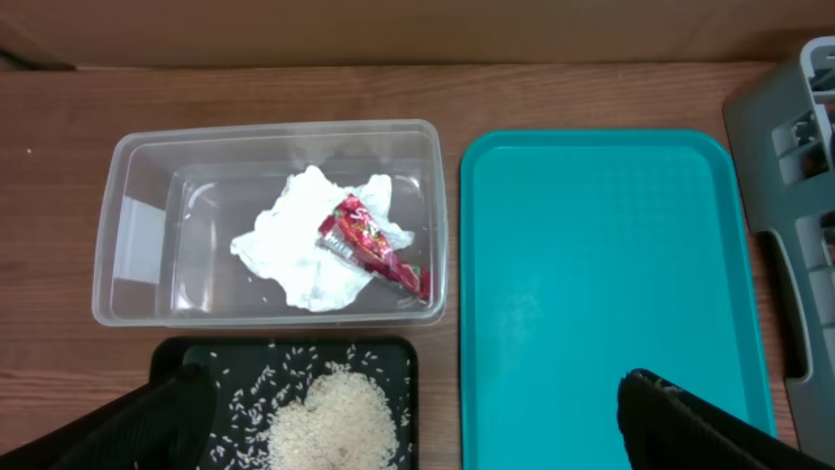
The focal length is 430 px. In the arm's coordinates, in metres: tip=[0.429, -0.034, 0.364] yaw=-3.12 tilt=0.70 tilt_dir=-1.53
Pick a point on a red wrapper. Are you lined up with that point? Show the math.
Red wrapper: pixel (352, 239)
Spot straight below the gripper: (422, 350)
Offset right in the image ≈ -0.071 m
Offset up in the image ≈ 0.109 m
Image right, in the arm's axes = (cos(yaw), sin(yaw)) = (cos(-3.12), sin(-3.12)) = (-1.000, -0.022)
Image up, in the arm's axes = (-sin(yaw), cos(yaw)) = (0.022, -1.000)
Move = offset right * image right + offset up * image up = -0.071 * (-1.000, -0.022) + 0.109 * (0.022, -1.000) = (0.073, -0.107) m
Target = tip + move = (0.429, -0.034) + (0.073, -0.107) = (0.502, -0.141) m
Length of the move = sqrt(0.073^2 + (-0.107)^2) = 0.130 m
Lined up (within 0.02 m)? 0.130 >= 0.02, so no
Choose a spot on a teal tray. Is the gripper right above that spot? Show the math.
Teal tray: pixel (607, 289)
Spot straight below the gripper: (422, 350)
Offset right in the image ≈ 0.200 m
Offset up in the image ≈ 0.066 m
Image right, in the arm's axes = (cos(yaw), sin(yaw)) = (cos(-3.12), sin(-3.12)) = (-1.000, -0.022)
Image up, in the arm's axes = (-sin(yaw), cos(yaw)) = (0.022, -1.000)
Move = offset right * image right + offset up * image up = 0.200 * (-1.000, -0.022) + 0.066 * (0.022, -1.000) = (-0.199, -0.070) m
Target = tip + move = (0.429, -0.034) + (-0.199, -0.070) = (0.230, -0.104) m
Length of the move = sqrt((-0.199)^2 + (-0.070)^2) = 0.211 m
Lined up (within 0.02 m)? 0.211 >= 0.02, so no
